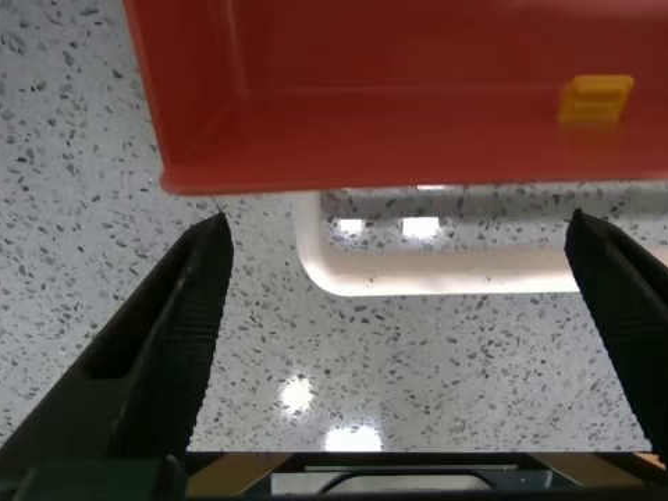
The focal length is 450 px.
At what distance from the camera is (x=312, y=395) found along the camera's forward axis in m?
0.211

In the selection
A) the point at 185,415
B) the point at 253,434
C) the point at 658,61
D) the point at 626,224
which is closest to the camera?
the point at 185,415

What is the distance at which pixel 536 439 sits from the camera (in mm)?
225

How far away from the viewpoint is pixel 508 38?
0.129 metres

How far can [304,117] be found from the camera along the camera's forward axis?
11.9 centimetres

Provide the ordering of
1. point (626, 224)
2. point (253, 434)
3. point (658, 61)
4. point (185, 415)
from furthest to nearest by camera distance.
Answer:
point (253, 434) → point (626, 224) → point (658, 61) → point (185, 415)

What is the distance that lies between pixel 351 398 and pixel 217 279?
12.3 centimetres

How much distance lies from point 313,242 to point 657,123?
9.4 centimetres

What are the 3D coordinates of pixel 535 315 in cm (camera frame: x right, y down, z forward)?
(8.5, 2.7, 18.3)

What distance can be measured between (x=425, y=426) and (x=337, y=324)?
7.9 cm

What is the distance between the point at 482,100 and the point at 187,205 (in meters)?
0.105

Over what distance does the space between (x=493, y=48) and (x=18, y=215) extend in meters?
0.170

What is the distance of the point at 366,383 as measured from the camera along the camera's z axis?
20.6 centimetres

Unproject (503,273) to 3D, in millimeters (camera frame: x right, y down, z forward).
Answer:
(52, 7, 135)

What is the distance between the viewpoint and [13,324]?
0.193 metres

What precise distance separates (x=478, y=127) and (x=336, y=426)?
168mm

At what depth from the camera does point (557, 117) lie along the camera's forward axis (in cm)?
11.0

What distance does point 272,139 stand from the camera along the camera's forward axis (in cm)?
10.4

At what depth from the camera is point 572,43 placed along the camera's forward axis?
129mm

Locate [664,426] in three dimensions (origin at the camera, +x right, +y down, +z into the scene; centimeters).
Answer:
(6.0, 3.2, 7.7)

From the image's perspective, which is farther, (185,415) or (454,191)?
(454,191)

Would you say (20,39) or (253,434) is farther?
(253,434)

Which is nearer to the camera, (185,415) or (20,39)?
(185,415)
